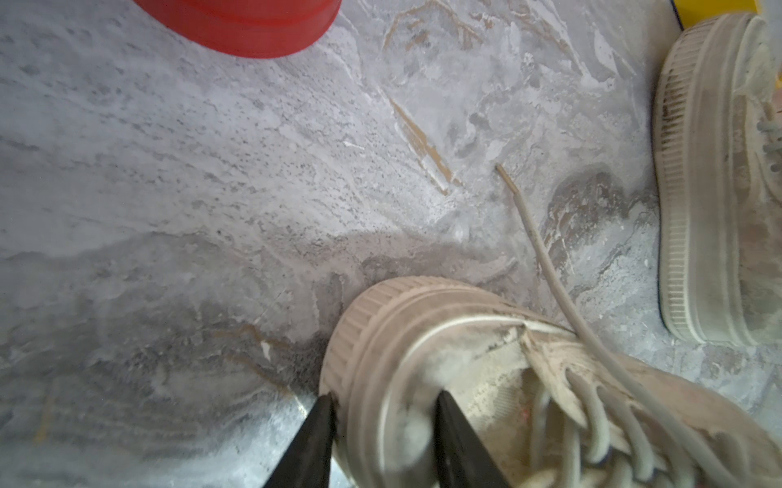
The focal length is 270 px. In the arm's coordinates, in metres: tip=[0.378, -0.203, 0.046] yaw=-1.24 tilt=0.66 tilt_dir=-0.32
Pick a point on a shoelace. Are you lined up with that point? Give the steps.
Shoelace: at (598, 448)
Where the gripper would land if lowered straight down: (384, 404)
Gap right in the image ≈ 0.063 m
Gap up in the image ≈ -0.012 m
Image right, in the arm's axes = (cos(yaw), sin(yaw)) = (cos(-1.24), sin(-1.24)) = (0.325, -0.946)
Image up, in the arm's axes = (-sin(yaw), cos(yaw)) = (0.946, 0.325)
Move = gap right × image right + gap up × image up = 0.063 × (0.325, -0.946) + (-0.012) × (0.946, 0.325) = (0.009, -0.063) m
New position = tip + move = (0.378, -0.203) + (0.009, -0.063) = (0.387, -0.266) m
Distance to move = √(0.009² + (-0.063)²) = 0.064 m
Lined up (within 0.02 m)? 0.064 ≥ 0.02, so no
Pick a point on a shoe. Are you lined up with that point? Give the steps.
Shoe: at (427, 336)
Where the gripper would land if lowered straight down: (384, 404)
Gap right in the image ≈ 0.007 m
Gap up in the image ≈ 0.024 m
Image right, in the arm's axes = (cos(yaw), sin(yaw)) = (cos(-1.24), sin(-1.24)) = (0.325, -0.946)
Image up, in the arm's axes = (-sin(yaw), cos(yaw)) = (0.946, 0.325)
Move = gap right × image right + gap up × image up = 0.007 × (0.325, -0.946) + 0.024 × (0.946, 0.325) = (0.025, 0.001) m
New position = tip + move = (0.378, -0.203) + (0.025, 0.001) = (0.403, -0.202) m
Distance to move = √(0.025² + 0.001²) = 0.025 m
Lined up (within 0.02 m)? 0.025 ≥ 0.02, so no
